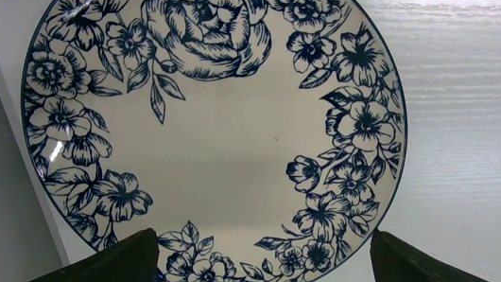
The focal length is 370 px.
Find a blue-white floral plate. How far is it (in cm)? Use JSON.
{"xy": [214, 106], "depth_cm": 21.6}
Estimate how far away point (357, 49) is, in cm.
19.1
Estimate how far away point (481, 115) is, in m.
0.22
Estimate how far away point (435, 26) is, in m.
0.20
